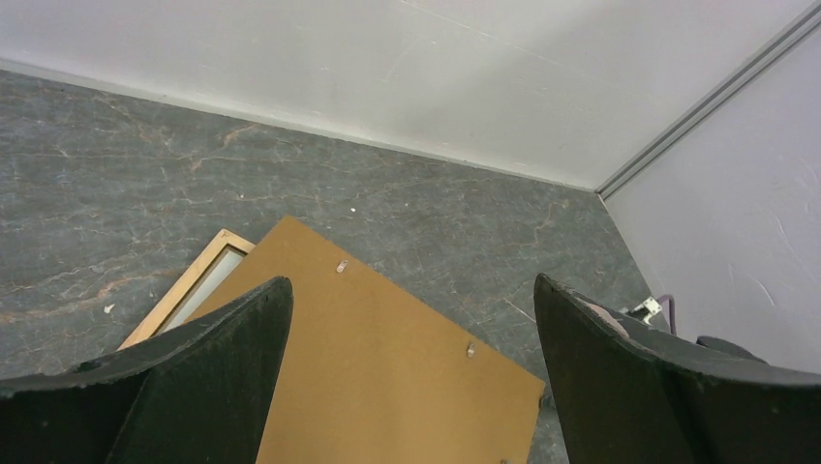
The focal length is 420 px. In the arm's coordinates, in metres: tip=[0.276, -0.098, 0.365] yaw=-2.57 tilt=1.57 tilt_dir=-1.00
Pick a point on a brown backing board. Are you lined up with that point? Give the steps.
Brown backing board: at (385, 398)
Where the gripper would land, going straight down: below the image
Error right in the image ≈ 0.121 m
Error up in the image ≈ 0.075 m
Image right, in the arm's axes = (cos(yaw), sin(yaw)) = (cos(-2.57), sin(-2.57)) = (-0.841, -0.541)
Image up, in the arm's axes = (-sin(yaw), cos(yaw)) = (0.541, -0.841)
Move = error right × image right + error up × image up = 0.121 × (-0.841, -0.541) + 0.075 × (0.541, -0.841) = (-0.061, -0.129) m
Target = tip + move = (0.276, -0.098) + (-0.061, -0.129) = (0.215, -0.227) m
Length of the move = √((-0.061)² + (-0.129)²) = 0.143 m
Lined up (within 0.02 m)? 0.143 ≥ 0.02, so no
